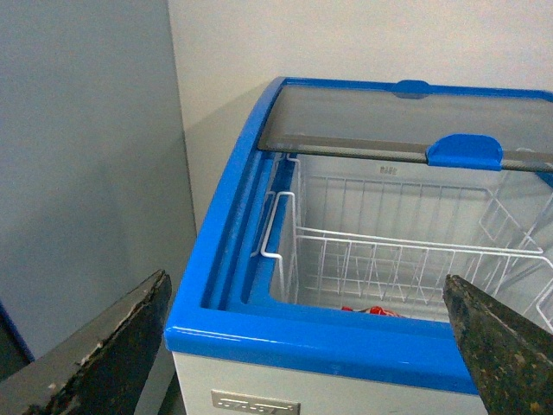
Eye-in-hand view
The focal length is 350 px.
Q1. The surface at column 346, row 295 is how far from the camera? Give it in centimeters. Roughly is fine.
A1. Approximately 70 cm.

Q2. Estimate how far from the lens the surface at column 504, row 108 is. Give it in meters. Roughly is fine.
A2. Approximately 0.58 m.

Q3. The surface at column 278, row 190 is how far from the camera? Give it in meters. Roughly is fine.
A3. Approximately 0.46 m.

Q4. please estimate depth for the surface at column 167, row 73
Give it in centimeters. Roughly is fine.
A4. Approximately 70 cm.

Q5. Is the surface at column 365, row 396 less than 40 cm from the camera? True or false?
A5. True.

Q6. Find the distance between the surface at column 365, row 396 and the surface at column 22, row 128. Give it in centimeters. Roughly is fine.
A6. Approximately 44 cm.

